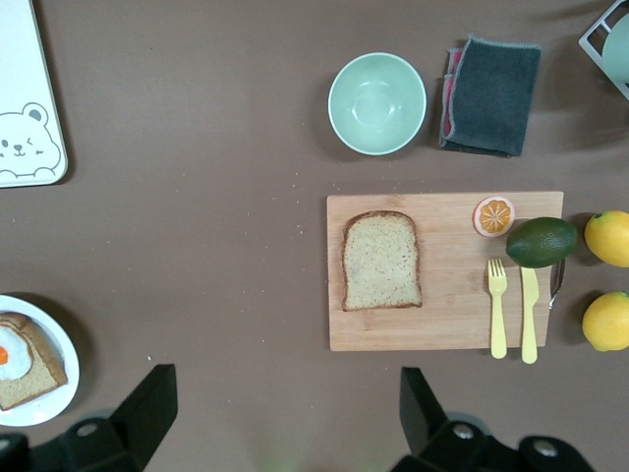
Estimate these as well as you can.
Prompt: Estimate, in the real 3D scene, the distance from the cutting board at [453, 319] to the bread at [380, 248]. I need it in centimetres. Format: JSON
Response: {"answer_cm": 15.7}

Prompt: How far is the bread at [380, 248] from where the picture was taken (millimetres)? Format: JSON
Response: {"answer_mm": 544}

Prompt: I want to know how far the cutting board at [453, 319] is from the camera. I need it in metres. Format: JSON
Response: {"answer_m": 0.567}

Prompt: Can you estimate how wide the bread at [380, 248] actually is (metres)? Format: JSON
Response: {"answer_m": 0.110}

